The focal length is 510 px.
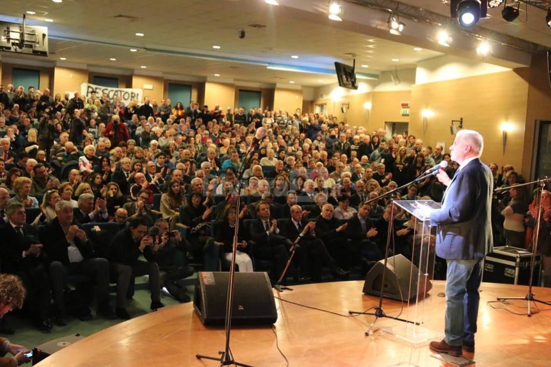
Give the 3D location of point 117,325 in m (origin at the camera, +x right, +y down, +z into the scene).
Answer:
(-1.00, 0.90, 3.22)

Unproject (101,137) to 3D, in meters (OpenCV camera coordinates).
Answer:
(-3.36, -0.89, 9.90)

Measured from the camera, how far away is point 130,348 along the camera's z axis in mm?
2852

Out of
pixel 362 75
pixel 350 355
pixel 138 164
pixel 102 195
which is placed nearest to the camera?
pixel 350 355

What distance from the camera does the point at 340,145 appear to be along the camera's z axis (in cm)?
1224

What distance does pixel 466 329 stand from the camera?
3025 millimetres

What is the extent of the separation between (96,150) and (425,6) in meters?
5.80

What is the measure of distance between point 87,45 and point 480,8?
10.3 metres

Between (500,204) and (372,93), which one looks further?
(372,93)

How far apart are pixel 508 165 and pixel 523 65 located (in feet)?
6.23

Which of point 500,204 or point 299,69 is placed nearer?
point 500,204

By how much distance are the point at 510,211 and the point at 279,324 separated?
4.41 m

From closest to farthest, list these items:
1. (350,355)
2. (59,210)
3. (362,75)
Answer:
(350,355), (59,210), (362,75)

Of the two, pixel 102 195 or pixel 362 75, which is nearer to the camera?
pixel 102 195

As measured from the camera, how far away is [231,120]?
52.2ft

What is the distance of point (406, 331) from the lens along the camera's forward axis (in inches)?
130

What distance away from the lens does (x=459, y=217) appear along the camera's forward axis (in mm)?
2803

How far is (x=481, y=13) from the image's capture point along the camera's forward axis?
211 inches

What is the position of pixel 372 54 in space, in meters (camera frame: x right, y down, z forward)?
(2.33, -3.09, 12.27)

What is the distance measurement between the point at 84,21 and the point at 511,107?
28.5 ft

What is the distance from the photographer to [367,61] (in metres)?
13.3

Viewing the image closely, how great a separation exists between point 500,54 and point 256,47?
5.59 m

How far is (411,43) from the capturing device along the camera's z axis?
845cm
